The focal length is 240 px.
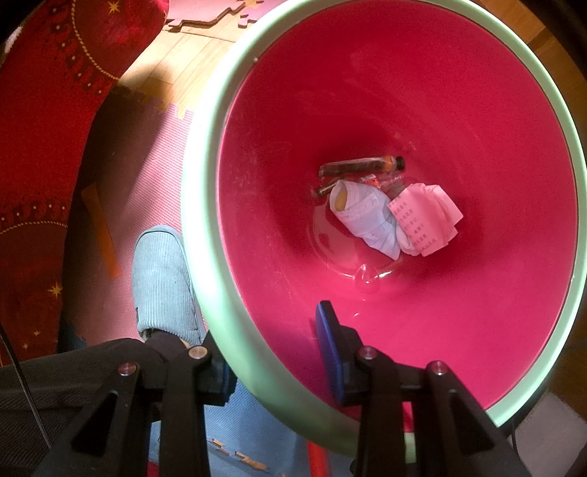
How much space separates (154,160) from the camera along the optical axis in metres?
0.308

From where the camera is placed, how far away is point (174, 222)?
0.308 metres

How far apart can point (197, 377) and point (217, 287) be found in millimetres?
32

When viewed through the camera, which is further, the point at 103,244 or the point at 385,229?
the point at 103,244

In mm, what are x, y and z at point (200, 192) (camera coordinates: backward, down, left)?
(-83, -17, 33)

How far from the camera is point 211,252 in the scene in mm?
80

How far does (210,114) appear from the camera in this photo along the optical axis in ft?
0.280

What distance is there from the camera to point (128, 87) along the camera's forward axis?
311 millimetres

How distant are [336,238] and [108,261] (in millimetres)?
355

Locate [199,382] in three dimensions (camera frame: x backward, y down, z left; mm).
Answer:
(-66, 48, 31)

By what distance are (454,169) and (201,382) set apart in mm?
220

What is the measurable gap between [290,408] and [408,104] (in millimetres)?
206

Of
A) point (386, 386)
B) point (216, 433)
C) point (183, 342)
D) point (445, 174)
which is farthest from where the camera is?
point (216, 433)

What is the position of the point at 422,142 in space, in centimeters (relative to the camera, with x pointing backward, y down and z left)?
(-17.3, -8.1, -10.8)

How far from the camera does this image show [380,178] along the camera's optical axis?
191 mm

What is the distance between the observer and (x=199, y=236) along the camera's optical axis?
0.081 metres

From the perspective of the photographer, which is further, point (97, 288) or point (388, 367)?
point (97, 288)

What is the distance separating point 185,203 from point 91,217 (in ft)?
1.253

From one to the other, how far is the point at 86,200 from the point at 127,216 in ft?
0.385

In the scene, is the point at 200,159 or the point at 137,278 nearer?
the point at 200,159

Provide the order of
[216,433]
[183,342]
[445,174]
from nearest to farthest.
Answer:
[445,174]
[183,342]
[216,433]

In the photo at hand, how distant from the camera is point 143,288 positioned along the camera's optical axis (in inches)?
10.14

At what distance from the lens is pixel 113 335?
31.2 centimetres
